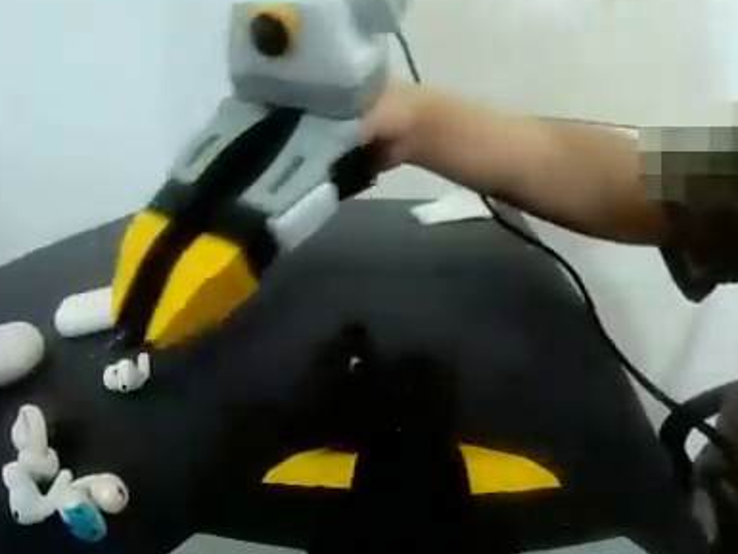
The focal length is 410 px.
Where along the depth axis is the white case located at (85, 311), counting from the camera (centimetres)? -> 22.2 cm
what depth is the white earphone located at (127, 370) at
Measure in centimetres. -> 16.9 cm
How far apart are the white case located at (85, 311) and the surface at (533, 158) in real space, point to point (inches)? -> 12.5 in
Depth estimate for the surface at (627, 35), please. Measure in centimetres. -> 53.1 cm
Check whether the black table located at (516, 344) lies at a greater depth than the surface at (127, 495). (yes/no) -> Yes
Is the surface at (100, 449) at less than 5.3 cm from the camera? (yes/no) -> No
